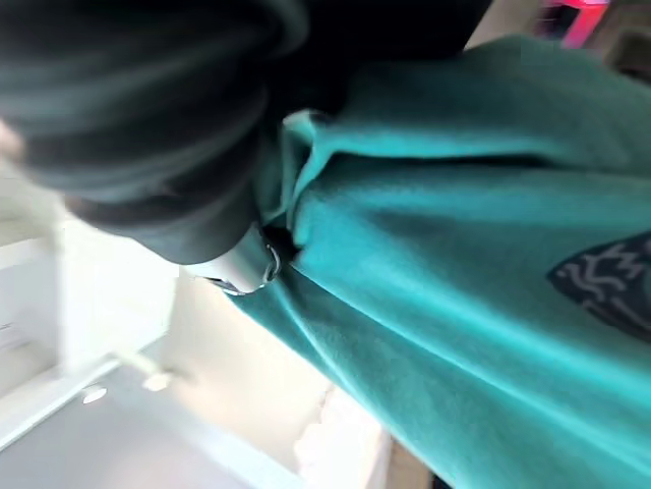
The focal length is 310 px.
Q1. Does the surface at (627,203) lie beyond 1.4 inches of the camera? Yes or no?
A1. yes

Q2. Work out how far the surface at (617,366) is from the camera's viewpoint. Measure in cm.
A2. Roughly 7 centimeters.

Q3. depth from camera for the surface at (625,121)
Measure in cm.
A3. Approximately 7 centimeters.

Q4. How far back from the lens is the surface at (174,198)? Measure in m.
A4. It's 0.07 meters away.

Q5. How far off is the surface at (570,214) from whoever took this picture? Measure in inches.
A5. The depth is 3 inches.

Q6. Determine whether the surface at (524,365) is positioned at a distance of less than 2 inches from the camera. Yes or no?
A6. no

